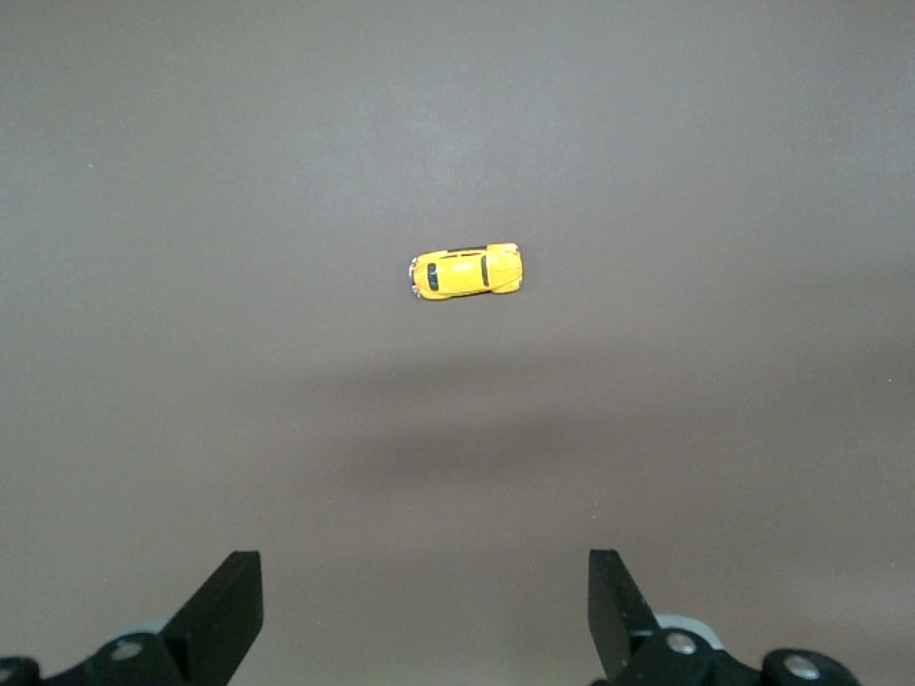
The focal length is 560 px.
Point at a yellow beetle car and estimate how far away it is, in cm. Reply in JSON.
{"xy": [443, 275], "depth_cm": 52.2}
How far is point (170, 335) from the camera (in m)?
0.560
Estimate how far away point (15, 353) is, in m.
0.560
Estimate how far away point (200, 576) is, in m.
0.614
